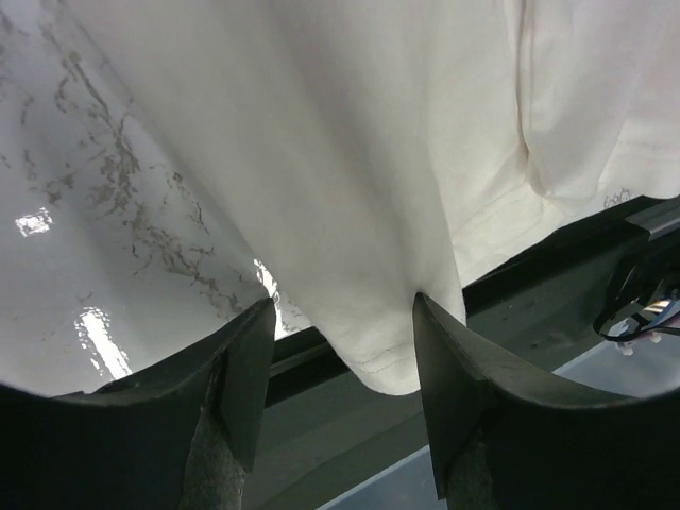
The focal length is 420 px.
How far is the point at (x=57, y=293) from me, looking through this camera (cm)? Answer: about 11.1 cm
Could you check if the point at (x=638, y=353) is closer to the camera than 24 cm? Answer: no
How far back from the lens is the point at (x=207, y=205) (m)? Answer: about 0.119 m
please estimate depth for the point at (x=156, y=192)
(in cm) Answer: about 11.0 cm
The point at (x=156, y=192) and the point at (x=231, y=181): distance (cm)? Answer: about 2.0 cm
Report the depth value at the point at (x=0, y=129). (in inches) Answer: about 3.4 in
